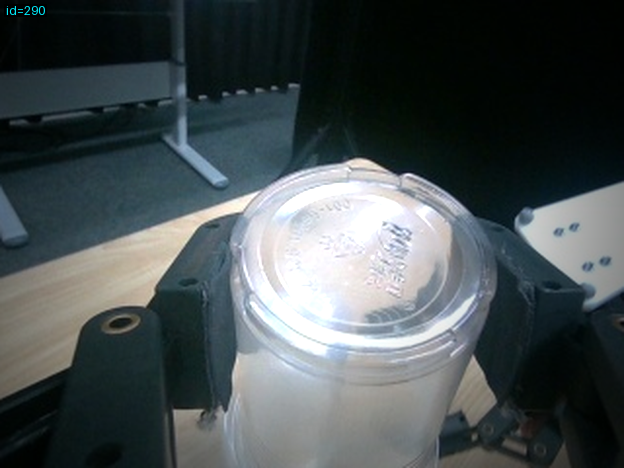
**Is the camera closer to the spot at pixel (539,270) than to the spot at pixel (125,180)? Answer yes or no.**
Yes.

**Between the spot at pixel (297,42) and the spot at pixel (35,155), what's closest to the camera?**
The spot at pixel (35,155).

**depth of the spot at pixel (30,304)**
16.0 inches.

